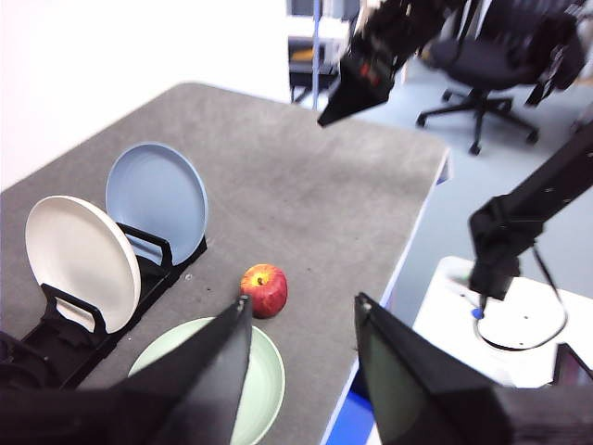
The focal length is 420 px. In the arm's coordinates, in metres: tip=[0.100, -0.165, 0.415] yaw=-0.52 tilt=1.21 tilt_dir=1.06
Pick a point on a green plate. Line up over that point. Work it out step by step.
Green plate: pixel (264, 380)
Spot straight below the gripper: below the picture
Gap right in the picture ≈ -0.058 m
Gap up in the picture ≈ 0.190 m
Picture right, in the arm's axes = (cos(yaw), sin(yaw)) = (cos(-0.52), sin(-0.52)) = (0.868, -0.497)
Picture up, in the arm's axes = (-sin(yaw), cos(yaw)) = (0.497, 0.868)
Move = gap right · picture right + gap up · picture up = -0.058 · (0.868, -0.497) + 0.190 · (0.497, 0.868) = (0.044, 0.194) m
New position = tip + move = (0.100, -0.165) + (0.044, 0.194) = (0.144, 0.029) m
Length of the move = √(0.044² + 0.194²) = 0.199 m
Lined up before moving (within 0.02 m)? 0.199 ≥ 0.02, so no
